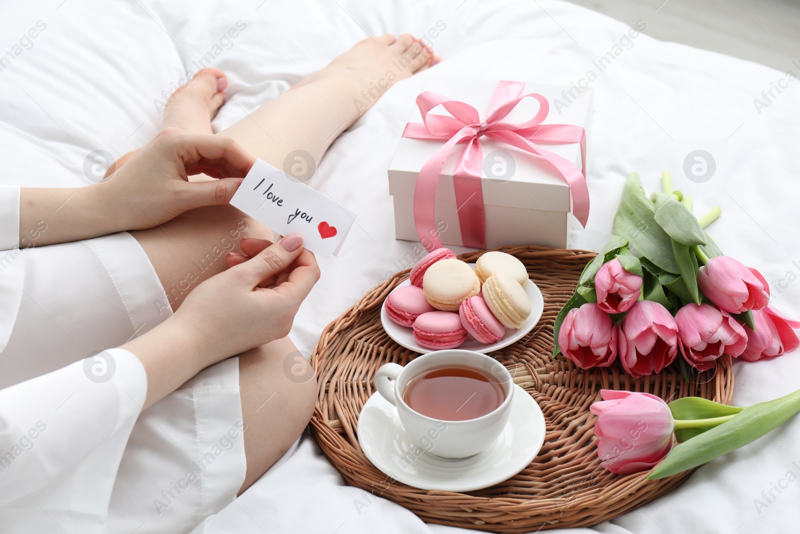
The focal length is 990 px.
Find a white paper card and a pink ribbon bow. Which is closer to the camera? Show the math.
White paper card: at (293, 209), depth ≈ 80.1 cm
Pink ribbon bow: at (474, 157), depth ≈ 98.2 cm
Depths: 80.1 < 98.2
Closer to the camera: white paper card
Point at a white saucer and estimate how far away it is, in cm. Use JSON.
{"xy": [446, 470], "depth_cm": 77.7}
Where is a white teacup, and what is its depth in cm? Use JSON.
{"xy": [438, 428], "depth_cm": 74.3}
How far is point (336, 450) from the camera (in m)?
0.802
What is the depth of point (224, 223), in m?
0.879
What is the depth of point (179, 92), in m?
1.171
